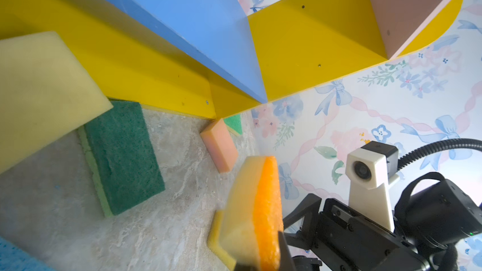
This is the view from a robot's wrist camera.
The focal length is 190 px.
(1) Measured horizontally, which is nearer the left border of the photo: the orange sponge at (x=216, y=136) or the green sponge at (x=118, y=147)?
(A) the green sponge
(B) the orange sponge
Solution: A
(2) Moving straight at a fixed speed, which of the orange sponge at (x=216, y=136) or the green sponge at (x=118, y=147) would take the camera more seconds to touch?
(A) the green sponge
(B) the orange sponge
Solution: B
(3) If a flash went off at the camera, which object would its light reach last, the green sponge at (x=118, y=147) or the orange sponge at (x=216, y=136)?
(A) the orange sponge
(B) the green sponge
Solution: A
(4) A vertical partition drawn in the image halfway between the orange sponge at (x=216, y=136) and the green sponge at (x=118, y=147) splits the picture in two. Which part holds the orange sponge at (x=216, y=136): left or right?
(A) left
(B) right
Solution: B
